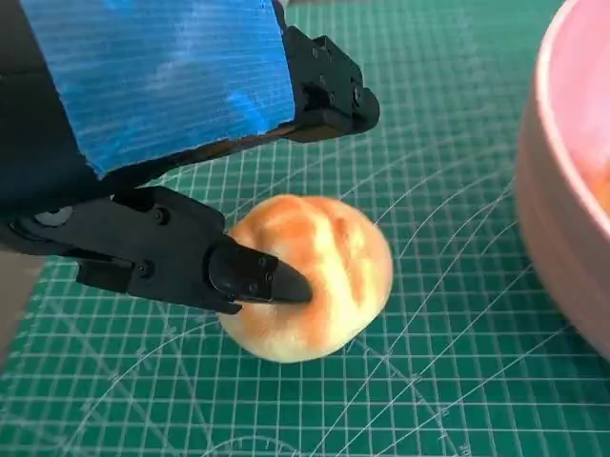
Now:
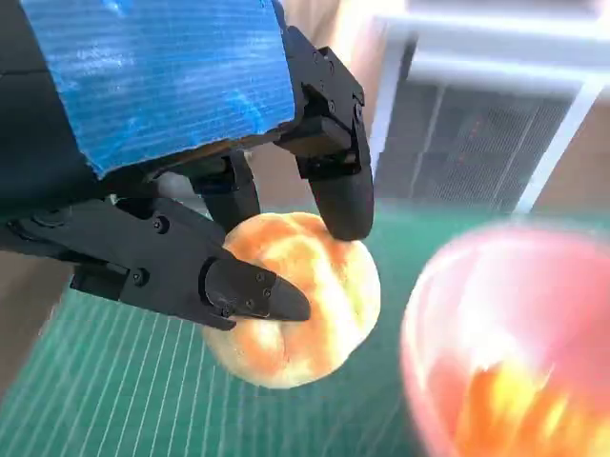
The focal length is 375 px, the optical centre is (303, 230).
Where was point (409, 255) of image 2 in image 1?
[506, 57]
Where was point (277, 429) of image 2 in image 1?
hidden
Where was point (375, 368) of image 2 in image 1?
[457, 190]
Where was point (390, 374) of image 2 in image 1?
[476, 196]
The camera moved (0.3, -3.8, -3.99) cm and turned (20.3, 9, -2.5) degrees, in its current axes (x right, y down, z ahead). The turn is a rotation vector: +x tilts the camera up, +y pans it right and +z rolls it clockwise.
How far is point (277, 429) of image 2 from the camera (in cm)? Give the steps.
Match in image 1: hidden, so can't triangulate
Estimated depth: about 21.8 cm
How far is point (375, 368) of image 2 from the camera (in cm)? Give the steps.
Match in image 1: (457, 190)
Lens distortion: small
Without the rotation = (457, 190) rotated by (-20.3, -9, 2.5) degrees = (393, 329)
Disparity in y = 329 - 368 = -39 px
Pixels from centre = 329 - 230 = 99 px
Depth = (focal length * move down - pixels from centre * move ahead) / disparity = (375 * (-3.8) - 99 * (-3.99)) / (-39) = (-1425 - (-395.01)) / (-39) = -1029.99 / (-39) = 26.4 cm
